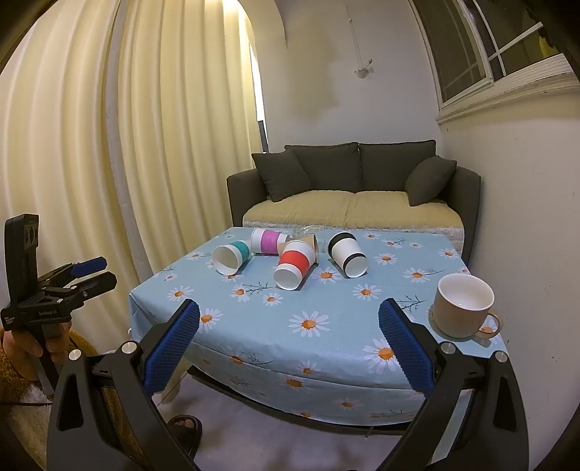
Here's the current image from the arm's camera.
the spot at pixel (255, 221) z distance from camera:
1.2 m
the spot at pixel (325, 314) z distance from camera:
0.4 m
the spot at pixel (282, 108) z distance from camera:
1.6 m
